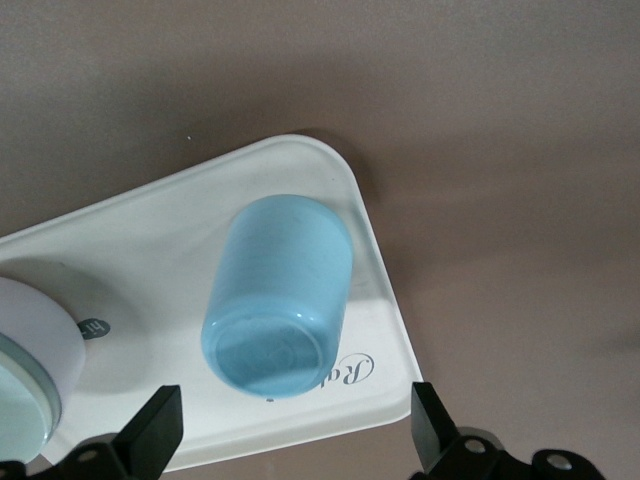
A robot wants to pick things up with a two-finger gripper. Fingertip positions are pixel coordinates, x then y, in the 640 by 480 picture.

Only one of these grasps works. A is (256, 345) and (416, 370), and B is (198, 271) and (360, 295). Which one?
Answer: B

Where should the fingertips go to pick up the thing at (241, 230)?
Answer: [[187, 288], [365, 314]]

